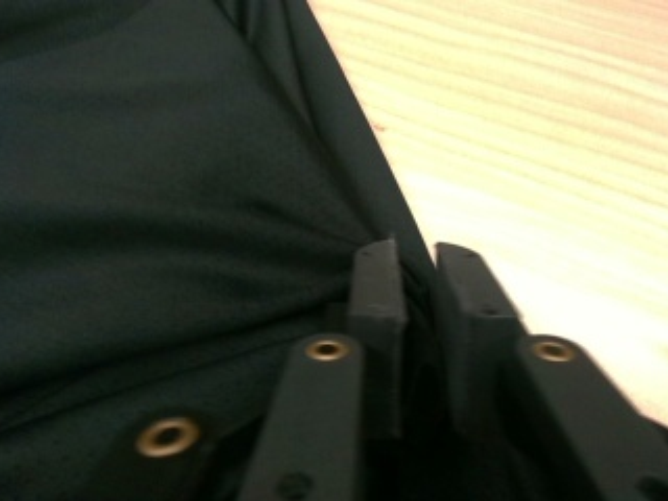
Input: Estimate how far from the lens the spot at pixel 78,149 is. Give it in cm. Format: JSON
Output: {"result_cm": 17.3}
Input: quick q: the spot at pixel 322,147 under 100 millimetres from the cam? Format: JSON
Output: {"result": false}
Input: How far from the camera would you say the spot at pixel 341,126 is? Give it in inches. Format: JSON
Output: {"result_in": 6.7}
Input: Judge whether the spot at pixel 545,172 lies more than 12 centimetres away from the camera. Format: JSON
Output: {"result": true}
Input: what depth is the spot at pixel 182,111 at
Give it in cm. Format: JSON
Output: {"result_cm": 17.7}
